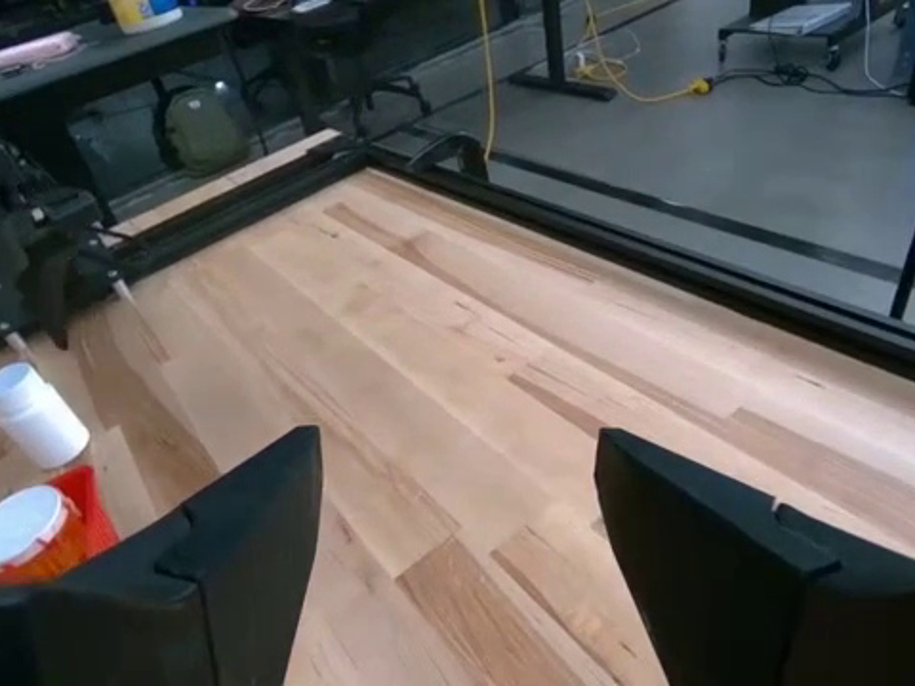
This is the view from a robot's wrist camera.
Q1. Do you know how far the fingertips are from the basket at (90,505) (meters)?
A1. Measured from the fingertips, the basket at (90,505) is 0.284m away.

